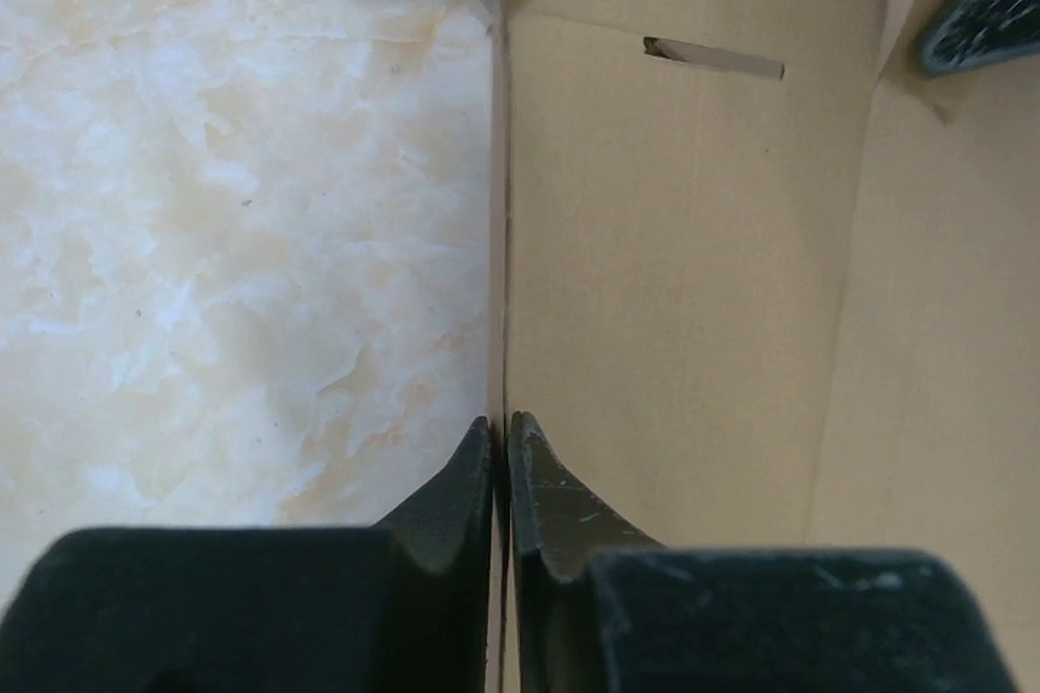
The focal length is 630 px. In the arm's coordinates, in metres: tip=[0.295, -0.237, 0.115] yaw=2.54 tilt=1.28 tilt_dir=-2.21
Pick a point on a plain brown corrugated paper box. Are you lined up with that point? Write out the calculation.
Plain brown corrugated paper box: at (790, 389)
Going straight down, the gripper lands at: (472, 498)
Gap right in the picture ~ 0.106 m
Gap up in the picture ~ 0.031 m
Picture right, in the arm's axes = (cos(yaw), sin(yaw)) = (cos(2.54), sin(2.54)) = (-0.824, 0.566)
Picture up, in the arm's axes = (-sin(yaw), cos(yaw)) = (-0.566, -0.824)
Move = gap right * picture right + gap up * picture up = 0.106 * (-0.824, 0.566) + 0.031 * (-0.566, -0.824) = (-0.105, 0.034) m
Target = tip + move = (0.295, -0.237) + (-0.105, 0.034) = (0.190, -0.203) m
Distance to move = sqrt((-0.105)**2 + 0.034**2) = 0.110 m
Lined up (within 0.02 m)? 0.110 >= 0.02, so no
